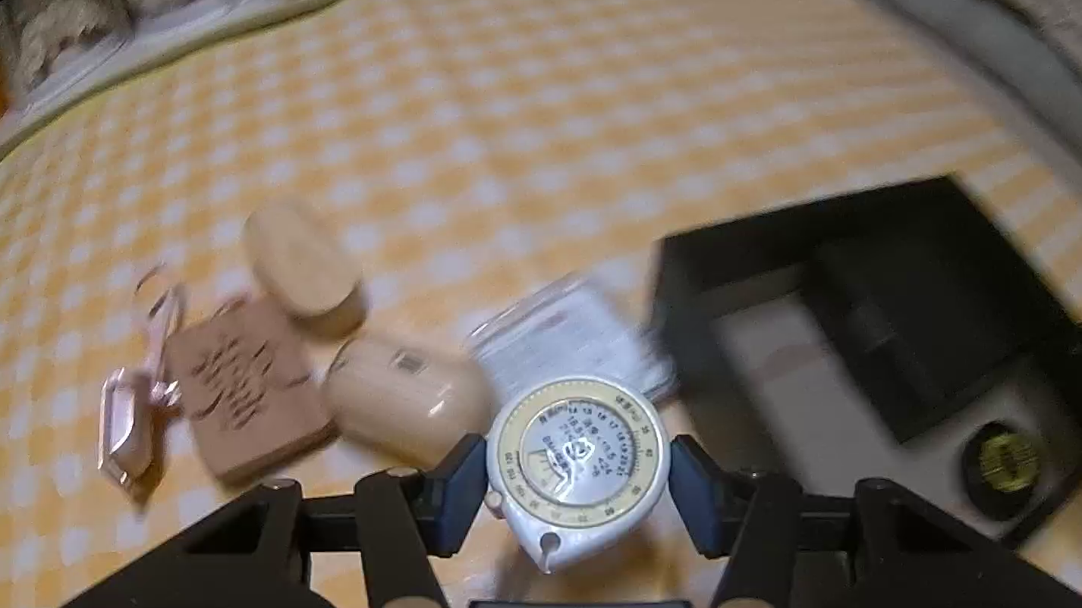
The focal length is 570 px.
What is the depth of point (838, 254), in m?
0.26
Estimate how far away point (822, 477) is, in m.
0.23
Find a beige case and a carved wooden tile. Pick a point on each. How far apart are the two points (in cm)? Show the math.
Beige case: pixel (406, 400), depth ≈ 21.0 cm
Carved wooden tile: pixel (246, 385), depth ≈ 22.0 cm
Gap in the image plane ≈ 8.0 cm
Depth gap = 22.0 − 21.0 = 1.0 cm
Distance = √(gap in the image plane² + depth gap²) = √(8.0² + 1.0²) = 8.1 cm
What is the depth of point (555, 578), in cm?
20.1
